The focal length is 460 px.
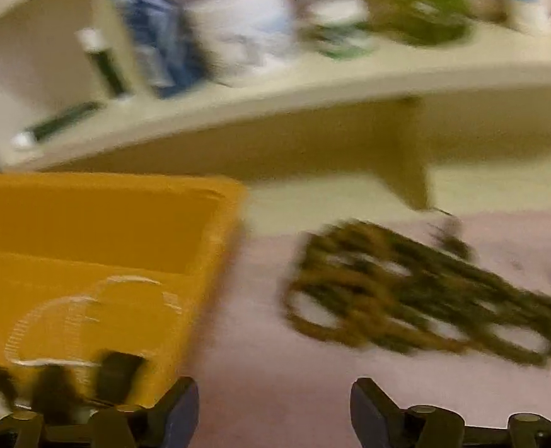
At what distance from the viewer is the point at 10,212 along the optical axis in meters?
0.335

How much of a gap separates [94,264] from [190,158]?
13.9 centimetres

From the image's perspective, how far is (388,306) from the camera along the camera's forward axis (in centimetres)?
22.1

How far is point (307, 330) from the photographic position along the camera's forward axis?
0.247 m

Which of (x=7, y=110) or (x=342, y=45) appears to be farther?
(x=7, y=110)

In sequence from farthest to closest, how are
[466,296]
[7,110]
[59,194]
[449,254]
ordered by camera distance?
[7,110], [59,194], [449,254], [466,296]

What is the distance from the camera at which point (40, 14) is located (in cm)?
36.5

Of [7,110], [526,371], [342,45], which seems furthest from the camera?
[7,110]

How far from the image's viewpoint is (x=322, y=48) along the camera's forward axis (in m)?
0.296

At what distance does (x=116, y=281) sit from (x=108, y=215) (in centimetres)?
4.8

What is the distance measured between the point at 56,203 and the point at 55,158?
0.053 metres

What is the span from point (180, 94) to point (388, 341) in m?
0.221

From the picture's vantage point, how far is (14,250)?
1.159ft

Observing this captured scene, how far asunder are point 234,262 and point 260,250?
0.020m

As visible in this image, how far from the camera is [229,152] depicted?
16.34 inches

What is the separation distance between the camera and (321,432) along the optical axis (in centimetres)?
20.0

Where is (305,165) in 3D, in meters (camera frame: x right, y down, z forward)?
(0.025, -0.049, 0.390)

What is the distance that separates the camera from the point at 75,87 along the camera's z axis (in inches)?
16.26

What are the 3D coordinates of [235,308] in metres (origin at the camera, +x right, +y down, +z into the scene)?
(-0.024, 0.050, 0.281)

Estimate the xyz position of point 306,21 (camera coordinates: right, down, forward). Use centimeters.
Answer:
(2.1, -14.2, 30.9)

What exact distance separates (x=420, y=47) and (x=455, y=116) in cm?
9.6

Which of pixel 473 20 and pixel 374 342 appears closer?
pixel 374 342

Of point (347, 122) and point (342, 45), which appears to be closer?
point (342, 45)
